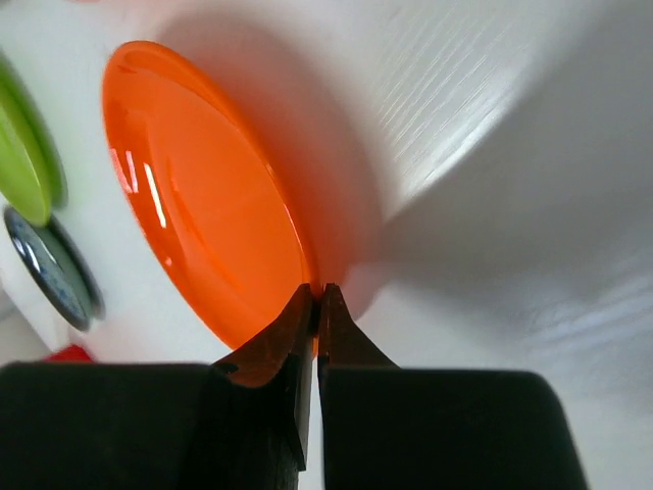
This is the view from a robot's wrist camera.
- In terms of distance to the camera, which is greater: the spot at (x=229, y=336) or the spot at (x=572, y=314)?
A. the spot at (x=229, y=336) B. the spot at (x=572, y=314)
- A
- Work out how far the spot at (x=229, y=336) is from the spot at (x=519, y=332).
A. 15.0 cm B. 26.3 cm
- A
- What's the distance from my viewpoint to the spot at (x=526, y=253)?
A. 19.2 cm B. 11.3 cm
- B
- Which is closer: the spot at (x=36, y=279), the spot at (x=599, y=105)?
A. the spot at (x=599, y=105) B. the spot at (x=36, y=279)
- A
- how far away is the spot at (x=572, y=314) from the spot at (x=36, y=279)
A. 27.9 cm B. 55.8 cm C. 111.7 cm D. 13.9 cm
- B
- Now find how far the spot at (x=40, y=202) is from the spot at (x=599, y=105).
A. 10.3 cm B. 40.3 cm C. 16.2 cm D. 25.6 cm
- B
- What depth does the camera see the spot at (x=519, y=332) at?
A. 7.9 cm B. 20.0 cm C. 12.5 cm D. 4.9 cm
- C
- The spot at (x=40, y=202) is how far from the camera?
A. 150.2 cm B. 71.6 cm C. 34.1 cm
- C
